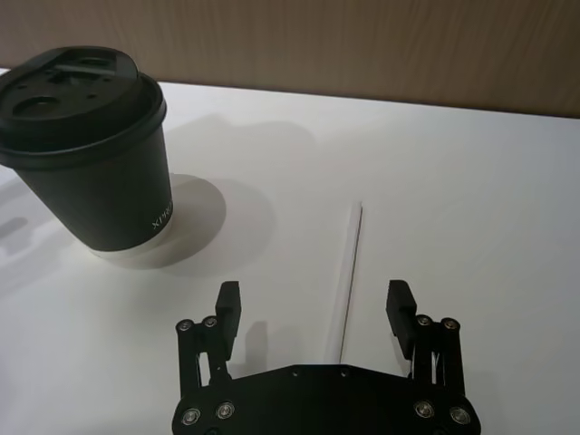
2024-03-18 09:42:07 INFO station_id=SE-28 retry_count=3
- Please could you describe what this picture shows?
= A black gripper reaches over a white surface towards a thin white stick-like object, with a dark lidded cup to the left and a wood-grain panel behind.
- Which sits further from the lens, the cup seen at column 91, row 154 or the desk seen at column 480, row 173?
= desk
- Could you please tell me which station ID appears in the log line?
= The station ID in the log line is SE-28.
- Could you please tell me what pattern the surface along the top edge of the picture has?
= It has a brown wood-grain pattern.
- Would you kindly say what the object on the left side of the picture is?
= It is a dark takeaway cup with a lid.
